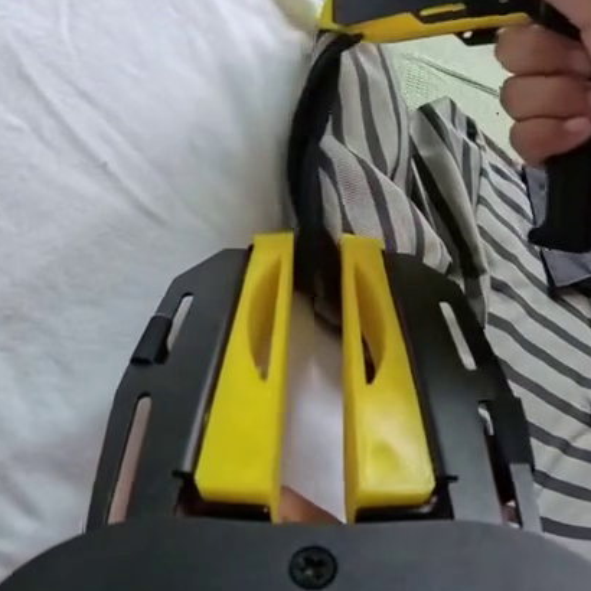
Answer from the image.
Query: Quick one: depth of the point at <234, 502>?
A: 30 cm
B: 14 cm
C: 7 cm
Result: C
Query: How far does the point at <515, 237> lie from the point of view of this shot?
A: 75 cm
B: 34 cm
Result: B
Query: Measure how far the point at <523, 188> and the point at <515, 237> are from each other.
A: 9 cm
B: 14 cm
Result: A
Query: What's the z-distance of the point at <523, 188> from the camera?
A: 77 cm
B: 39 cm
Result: B
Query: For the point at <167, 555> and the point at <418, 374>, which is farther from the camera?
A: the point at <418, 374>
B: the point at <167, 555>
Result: A
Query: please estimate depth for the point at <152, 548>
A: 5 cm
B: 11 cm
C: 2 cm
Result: A
